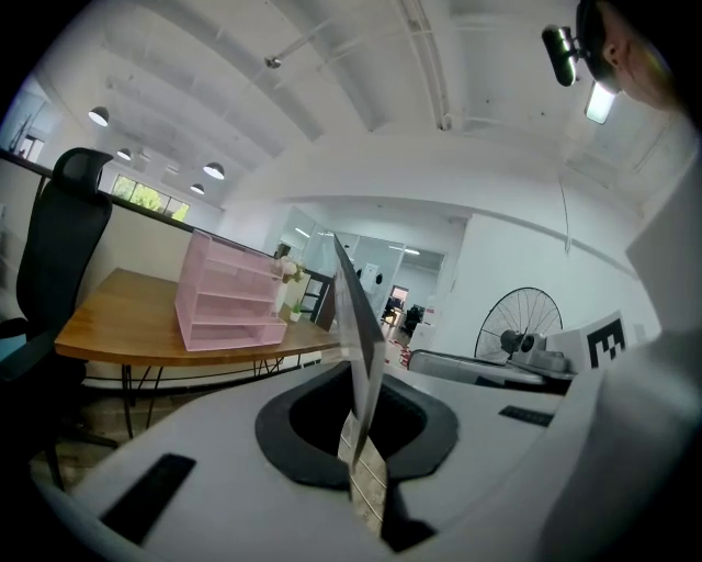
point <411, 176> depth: 1.71 m
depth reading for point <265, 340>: 0.50 m
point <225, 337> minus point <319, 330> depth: -0.45 m
